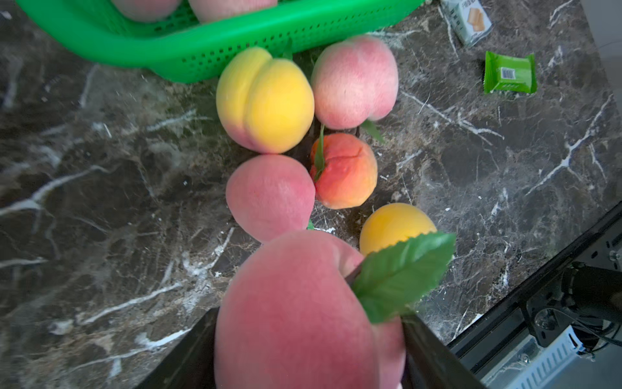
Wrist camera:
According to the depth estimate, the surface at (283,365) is 59 mm from the camera.
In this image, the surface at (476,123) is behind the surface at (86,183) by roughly 108 mm.
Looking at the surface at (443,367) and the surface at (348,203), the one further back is the surface at (348,203).
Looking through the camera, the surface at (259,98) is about 163 mm away.
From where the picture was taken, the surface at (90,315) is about 193 mm away.
